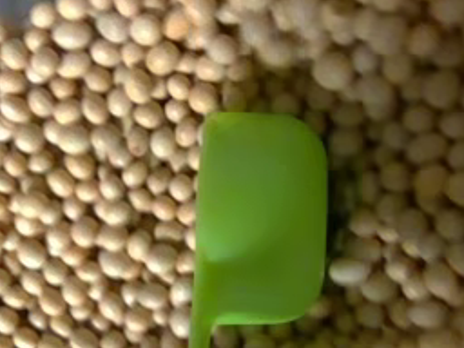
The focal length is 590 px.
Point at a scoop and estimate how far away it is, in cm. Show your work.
Position in the image: (263, 154)
Endpoints: (195, 283), (318, 291)
Size in the image = sqrt((318 - 195)^2 + (291 - 283)^2) = 123 px
Real size: about 2.3 cm
Depth = focal length * real size / size in the image = 590 * 2.3 / 123 = 11.0 cm
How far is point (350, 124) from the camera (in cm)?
11.4
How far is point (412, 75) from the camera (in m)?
0.105
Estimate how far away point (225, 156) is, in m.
0.109
